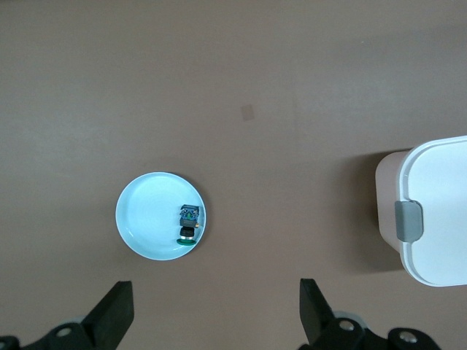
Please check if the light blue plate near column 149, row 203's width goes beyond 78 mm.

Yep

